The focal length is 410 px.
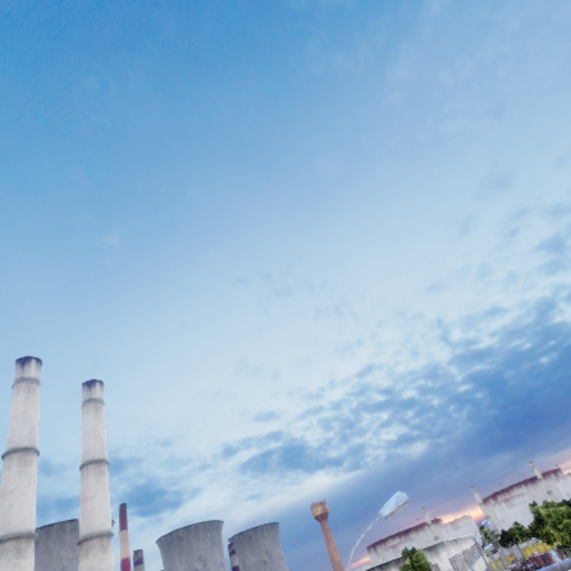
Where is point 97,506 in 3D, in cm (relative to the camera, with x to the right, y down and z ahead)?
(-1580, 1897, 3415)

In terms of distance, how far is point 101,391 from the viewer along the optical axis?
41.9 metres

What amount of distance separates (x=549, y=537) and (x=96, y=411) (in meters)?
84.4

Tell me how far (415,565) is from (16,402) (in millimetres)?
38283

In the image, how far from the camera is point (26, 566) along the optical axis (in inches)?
1052

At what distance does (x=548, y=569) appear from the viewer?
2924 cm

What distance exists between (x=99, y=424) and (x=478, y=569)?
75.8 metres

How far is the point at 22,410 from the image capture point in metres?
33.4

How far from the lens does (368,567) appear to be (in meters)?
52.1

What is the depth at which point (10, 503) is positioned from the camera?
94.1 ft

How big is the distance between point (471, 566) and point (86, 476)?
34.2 meters

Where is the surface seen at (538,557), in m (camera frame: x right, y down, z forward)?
(45.61, 49.50, 68.71)

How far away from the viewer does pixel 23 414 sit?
1306 inches

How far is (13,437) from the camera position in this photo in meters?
31.9

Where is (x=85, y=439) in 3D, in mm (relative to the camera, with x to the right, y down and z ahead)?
(-18518, 14656, 37947)

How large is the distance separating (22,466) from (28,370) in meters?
8.46

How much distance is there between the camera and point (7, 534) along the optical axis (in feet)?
89.9
